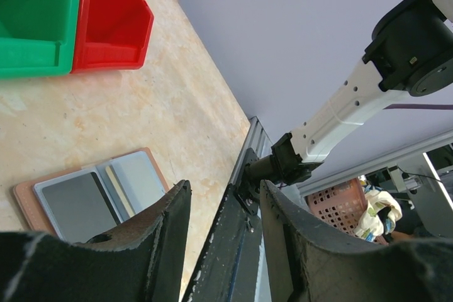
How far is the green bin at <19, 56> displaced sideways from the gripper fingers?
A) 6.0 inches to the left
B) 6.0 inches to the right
A) 6.0 inches to the left
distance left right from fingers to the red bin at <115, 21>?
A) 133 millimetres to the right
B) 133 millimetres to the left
B) 133 millimetres to the left
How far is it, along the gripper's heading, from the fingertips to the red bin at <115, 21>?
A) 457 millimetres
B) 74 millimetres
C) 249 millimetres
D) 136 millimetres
C) 249 millimetres
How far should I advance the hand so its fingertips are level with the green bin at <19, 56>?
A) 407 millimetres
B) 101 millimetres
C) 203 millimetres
B) 101 millimetres
